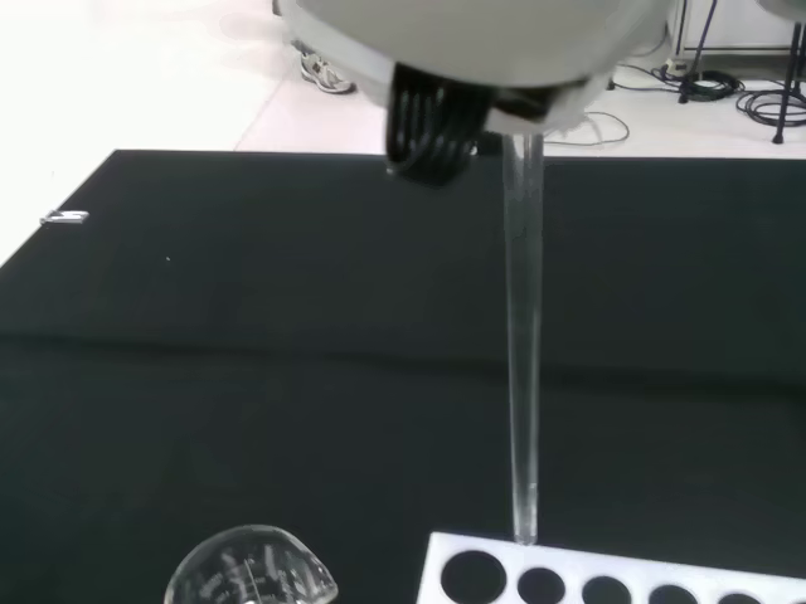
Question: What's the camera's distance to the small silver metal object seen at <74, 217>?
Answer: roughly 81.0cm

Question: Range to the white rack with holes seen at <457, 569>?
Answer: roughly 36.3cm

